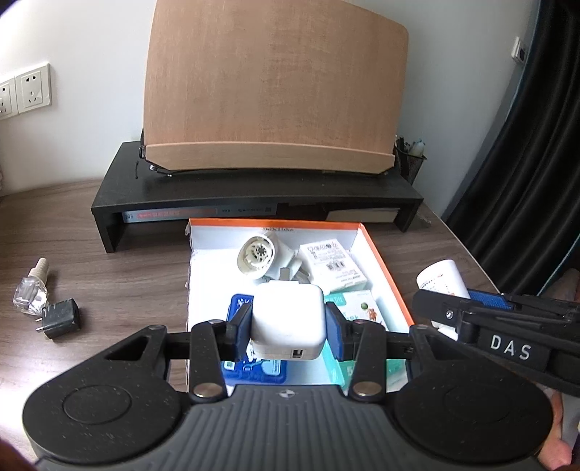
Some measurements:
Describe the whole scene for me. A white box with an orange rim sits on a dark wooden table, holding several packages and a white roll-shaped item, with a black gripper in front of it. Behind it is a low black stand with a large brown board upright at the back. A small clear bottle and a small black object lie on the left, and a dark curtain hangs on the right.
When you look at this picture and think about how far things are from the camera, which would you say is nearer, the orange-rimmed box located at (386, 277) or the point located at (288, 319)? Pretty sure it's the point located at (288, 319).
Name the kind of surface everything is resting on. A dark wood-grain tabletop.
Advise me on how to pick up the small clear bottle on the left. Grip it gently around its clear body and keep it upright in case there is liquid inside.
